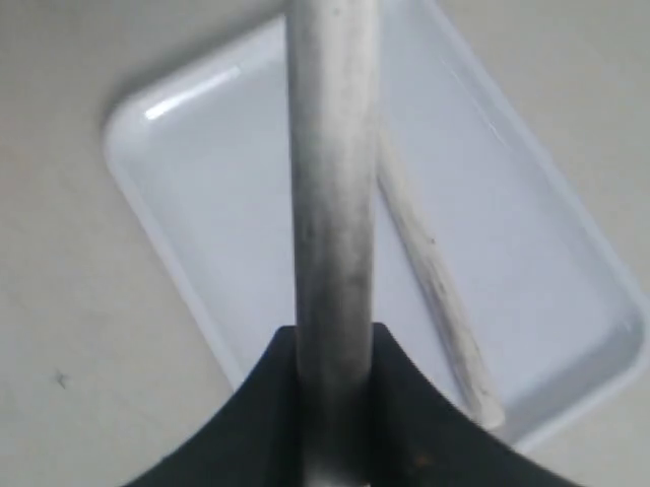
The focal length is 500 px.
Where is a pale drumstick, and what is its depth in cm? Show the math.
Position in the image: (443, 301)
Opposite edges: (420, 285), (448, 274)
Apparent size = sqrt((448 - 420)^2 + (285 - 274)^2) = 30 px
Actual size: about 1.5 cm
Depth = focal length * actual size / apparent size = 500 * 1.5 / 30 = 25.0 cm
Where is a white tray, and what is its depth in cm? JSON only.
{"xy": [197, 144], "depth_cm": 26.9}
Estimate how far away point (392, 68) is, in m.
0.280
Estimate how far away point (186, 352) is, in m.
0.251
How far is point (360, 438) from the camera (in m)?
0.090
